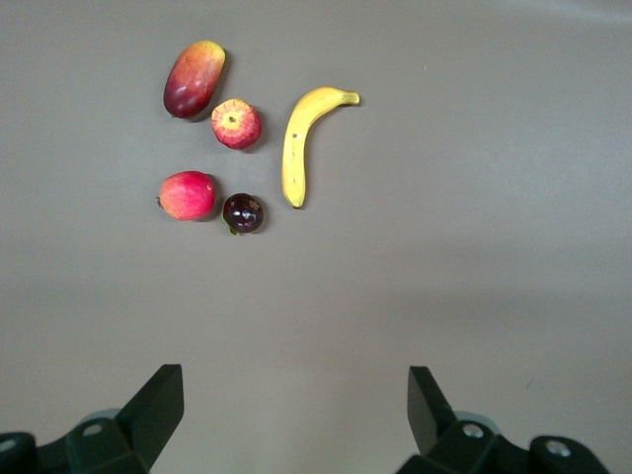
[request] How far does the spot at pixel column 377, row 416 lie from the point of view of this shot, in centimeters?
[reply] 63.7 cm
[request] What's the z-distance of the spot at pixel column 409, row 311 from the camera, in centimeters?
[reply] 61.4 cm
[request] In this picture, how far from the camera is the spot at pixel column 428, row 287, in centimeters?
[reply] 60.8 cm
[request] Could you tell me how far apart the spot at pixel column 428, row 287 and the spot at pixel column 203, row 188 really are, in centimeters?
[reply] 37.7 cm
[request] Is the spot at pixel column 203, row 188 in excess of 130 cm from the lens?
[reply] No
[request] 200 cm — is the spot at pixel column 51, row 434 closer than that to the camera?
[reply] Yes
